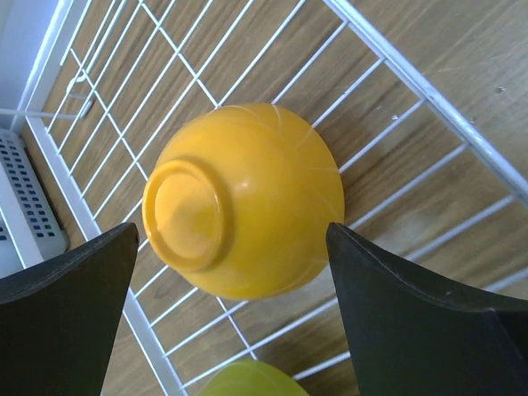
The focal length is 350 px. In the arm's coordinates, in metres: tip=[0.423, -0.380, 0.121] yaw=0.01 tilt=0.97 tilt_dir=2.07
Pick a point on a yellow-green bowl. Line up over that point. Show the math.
Yellow-green bowl: pixel (248, 377)
Going straight down, the gripper lands at: (231, 230)
Error right in the image ≈ -0.023 m (measured parallel to the ground, though from here the point appears right of the landing spot)
Error up in the image ≈ -0.098 m
Image right, in the arm's axes = (cos(yaw), sin(yaw)) = (cos(0.01), sin(0.01)) = (1.000, 0.010)
Image up, in the arm's axes = (-sin(yaw), cos(yaw)) = (-0.010, 1.000)
Move = error right × image right + error up × image up = -0.023 × (1.000, 0.010) + (-0.098) × (-0.010, 1.000) = (-0.022, -0.098) m
Goal = tip + move = (0.423, -0.380) + (-0.022, -0.098) = (0.401, -0.478) m
Length of the move = √((-0.022)² + (-0.098)²) = 0.100 m
Already lined up (within 0.02 m)? 0.100 ≥ 0.02, so no
